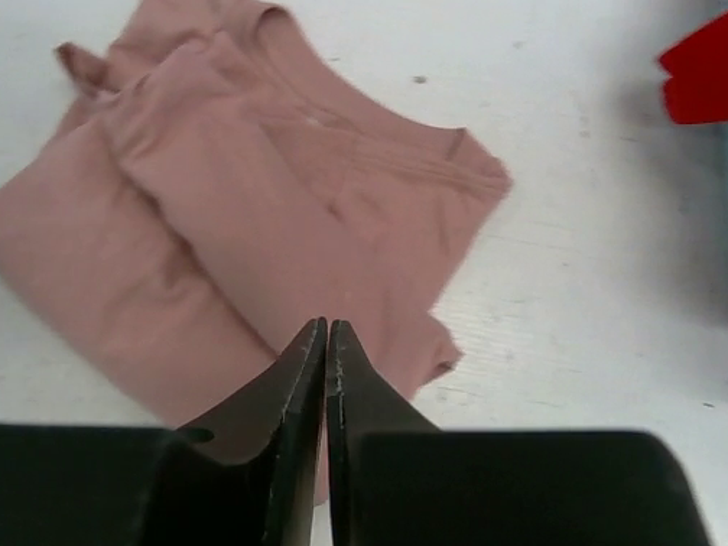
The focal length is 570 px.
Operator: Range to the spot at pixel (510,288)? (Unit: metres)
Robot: 0.343 m
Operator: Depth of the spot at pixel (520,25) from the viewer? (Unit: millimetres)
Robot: 379 mm
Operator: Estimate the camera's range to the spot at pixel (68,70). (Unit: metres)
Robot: 0.315 m
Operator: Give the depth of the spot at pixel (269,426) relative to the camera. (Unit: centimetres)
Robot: 8.0 cm
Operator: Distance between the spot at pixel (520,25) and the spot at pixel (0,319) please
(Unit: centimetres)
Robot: 36.7 cm
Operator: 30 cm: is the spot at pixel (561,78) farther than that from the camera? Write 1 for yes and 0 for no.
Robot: 1
